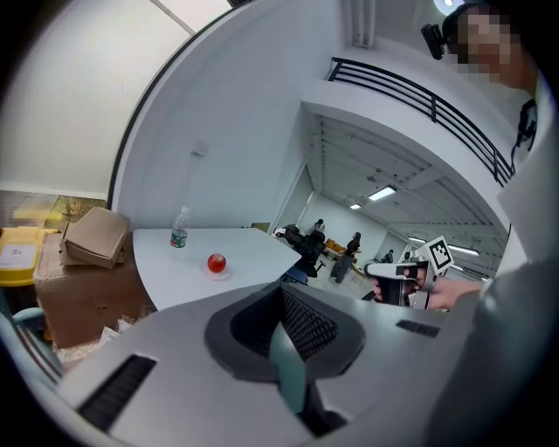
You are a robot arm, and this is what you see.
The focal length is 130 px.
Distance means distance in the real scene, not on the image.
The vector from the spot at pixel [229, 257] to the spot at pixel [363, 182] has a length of 3.83 metres.
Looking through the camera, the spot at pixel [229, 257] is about 0.68 metres away.
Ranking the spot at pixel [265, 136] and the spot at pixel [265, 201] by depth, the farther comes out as the spot at pixel [265, 201].
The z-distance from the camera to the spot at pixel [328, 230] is 5.39 metres.
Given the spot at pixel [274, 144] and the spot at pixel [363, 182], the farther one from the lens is the spot at pixel [363, 182].
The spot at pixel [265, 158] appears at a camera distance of 1.26 metres.
